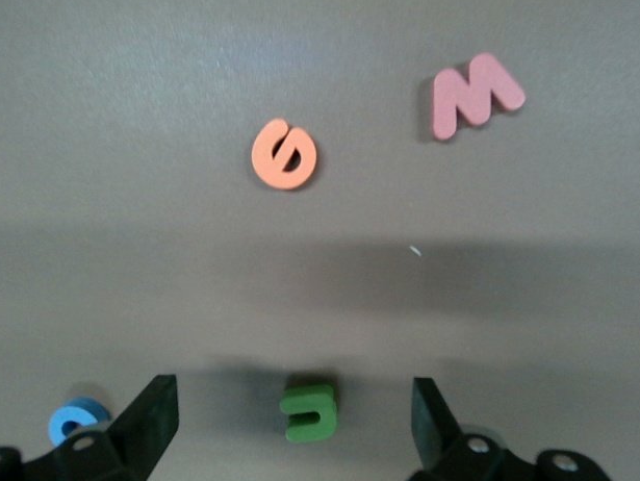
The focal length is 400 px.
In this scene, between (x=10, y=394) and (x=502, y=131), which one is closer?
(x=502, y=131)

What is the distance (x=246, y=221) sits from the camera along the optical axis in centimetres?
17.2

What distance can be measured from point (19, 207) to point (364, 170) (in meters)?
0.15

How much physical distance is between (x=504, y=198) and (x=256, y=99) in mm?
109

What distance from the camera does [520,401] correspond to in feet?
0.59

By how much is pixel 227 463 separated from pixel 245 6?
0.663 feet

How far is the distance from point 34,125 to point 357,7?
5.59 inches

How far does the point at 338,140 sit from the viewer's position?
164mm

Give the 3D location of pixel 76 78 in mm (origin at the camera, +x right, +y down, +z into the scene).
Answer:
(-100, -67, 166)

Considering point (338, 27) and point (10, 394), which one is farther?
point (10, 394)

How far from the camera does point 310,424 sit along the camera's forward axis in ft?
0.58

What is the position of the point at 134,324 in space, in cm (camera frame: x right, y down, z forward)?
(-8.4, 3.8, 18.2)

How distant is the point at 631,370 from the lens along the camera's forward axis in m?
0.17

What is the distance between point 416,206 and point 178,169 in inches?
3.98

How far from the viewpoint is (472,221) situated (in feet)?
0.55

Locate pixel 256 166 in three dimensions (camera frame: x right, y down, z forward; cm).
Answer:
(-2.5, -3.0, 16.1)

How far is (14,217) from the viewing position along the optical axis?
0.18 metres

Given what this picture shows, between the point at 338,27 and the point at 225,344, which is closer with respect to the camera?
the point at 338,27

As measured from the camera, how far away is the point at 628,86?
15.5 cm

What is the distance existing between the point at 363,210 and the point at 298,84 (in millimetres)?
57

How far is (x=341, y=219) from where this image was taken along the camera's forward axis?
0.556 ft
